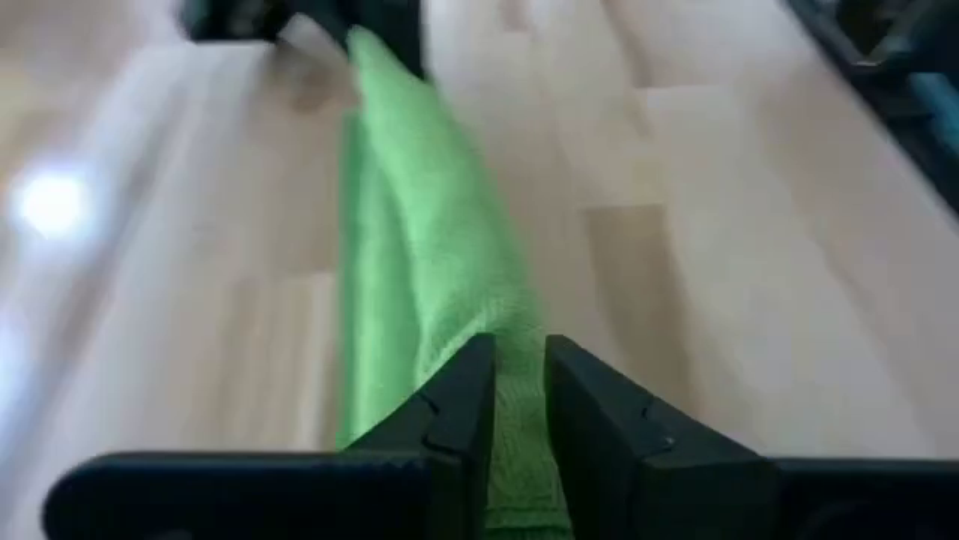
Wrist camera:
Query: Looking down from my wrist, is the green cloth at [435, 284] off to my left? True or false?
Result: True
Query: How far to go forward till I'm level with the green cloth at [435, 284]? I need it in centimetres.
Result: 2 cm
